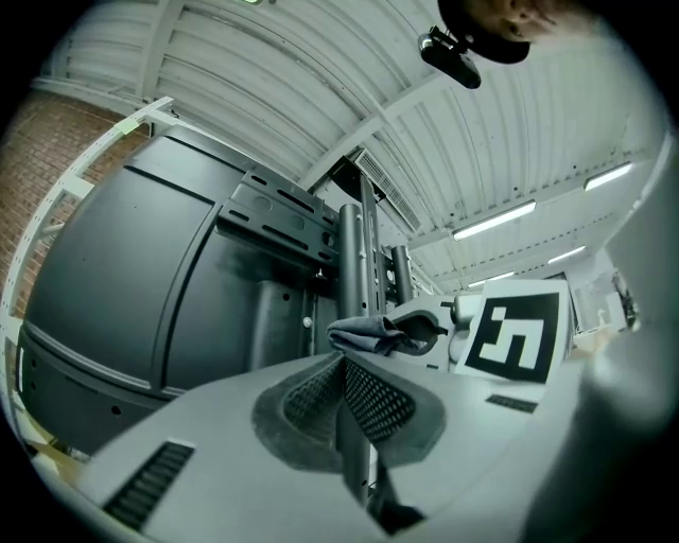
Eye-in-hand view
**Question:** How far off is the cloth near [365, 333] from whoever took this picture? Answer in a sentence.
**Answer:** The cloth near [365, 333] has a depth from the camera of 6.2 inches.

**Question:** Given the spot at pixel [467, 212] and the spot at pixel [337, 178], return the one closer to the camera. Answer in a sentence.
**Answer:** Checking the spot at pixel [467, 212] against the spot at pixel [337, 178], the one with less depth is the spot at pixel [337, 178].

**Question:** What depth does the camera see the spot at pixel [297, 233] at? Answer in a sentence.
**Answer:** The spot at pixel [297, 233] has a depth from the camera of 10.2 inches.

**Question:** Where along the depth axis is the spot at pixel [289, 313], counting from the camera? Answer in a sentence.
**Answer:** From where the picture was taken, the spot at pixel [289, 313] is about 10.1 inches away.

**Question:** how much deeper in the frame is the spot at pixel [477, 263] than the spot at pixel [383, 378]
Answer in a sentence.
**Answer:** The difference in camera distance, the spot at pixel [477, 263] minus the spot at pixel [383, 378], is 114.5 inches.

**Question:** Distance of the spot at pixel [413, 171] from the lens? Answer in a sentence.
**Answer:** Measured from the camera, the spot at pixel [413, 171] is 57.9 inches away.

